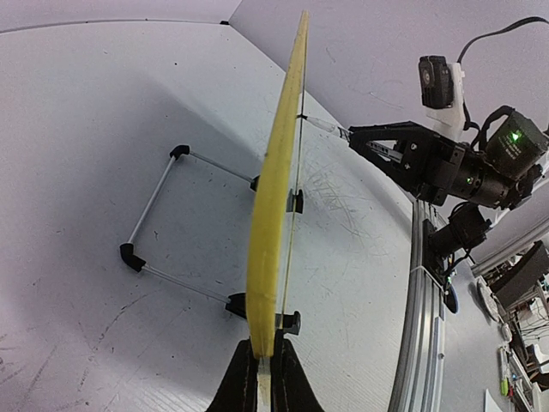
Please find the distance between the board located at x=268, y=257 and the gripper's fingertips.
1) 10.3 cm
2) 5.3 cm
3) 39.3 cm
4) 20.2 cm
2
